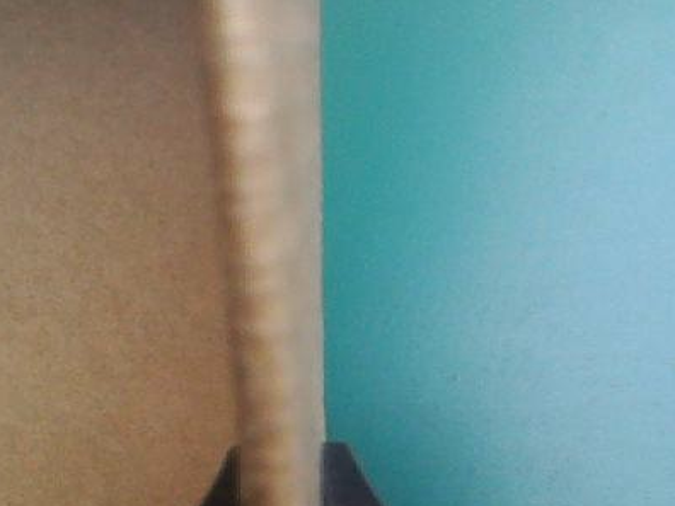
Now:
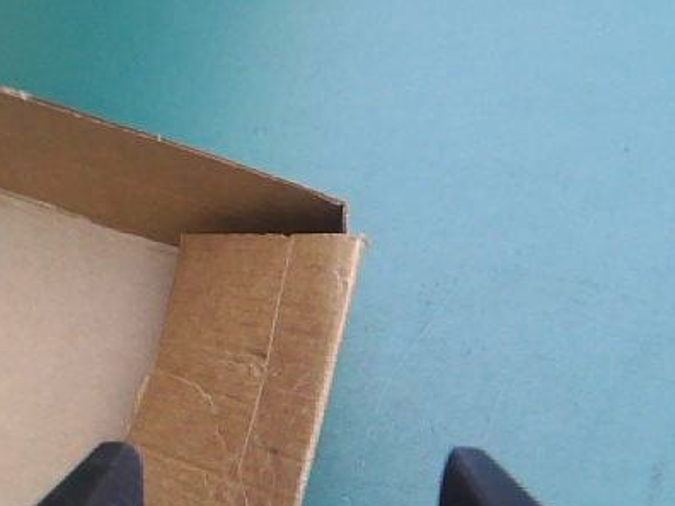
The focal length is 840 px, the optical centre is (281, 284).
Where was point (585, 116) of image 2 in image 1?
out of view
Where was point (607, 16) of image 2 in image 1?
out of view
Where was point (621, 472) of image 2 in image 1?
out of view
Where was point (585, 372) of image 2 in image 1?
out of view
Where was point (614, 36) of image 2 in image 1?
out of view
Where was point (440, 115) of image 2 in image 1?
out of view
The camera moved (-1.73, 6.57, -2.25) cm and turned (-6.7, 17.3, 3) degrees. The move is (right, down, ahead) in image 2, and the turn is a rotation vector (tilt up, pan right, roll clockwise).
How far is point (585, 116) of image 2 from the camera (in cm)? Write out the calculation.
Match in image 1: out of view, so can't triangulate
Depth ≈ 39.0 cm
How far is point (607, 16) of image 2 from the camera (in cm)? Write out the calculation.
Match in image 1: out of view, so can't triangulate
Depth ≈ 39.9 cm
